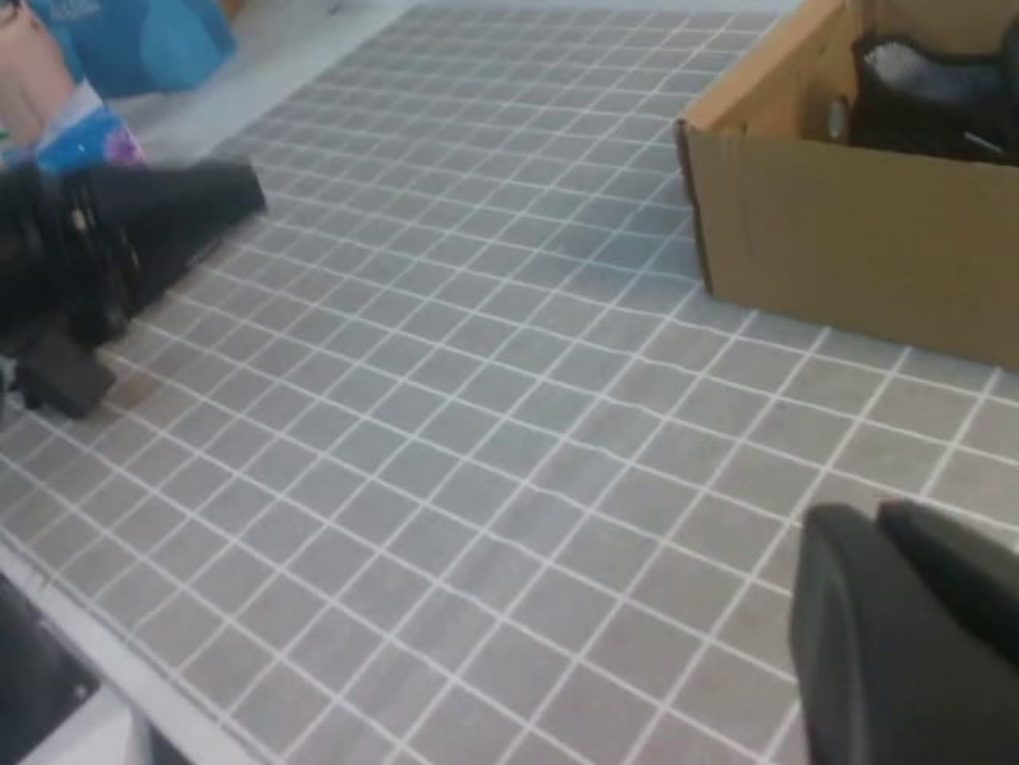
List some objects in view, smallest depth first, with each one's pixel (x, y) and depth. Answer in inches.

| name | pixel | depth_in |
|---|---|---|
| brown cardboard box | [793, 222] | 20.8 |
| black mesh item | [913, 99] | 24.2 |
| blue plastic bag | [123, 48] | 51.4 |

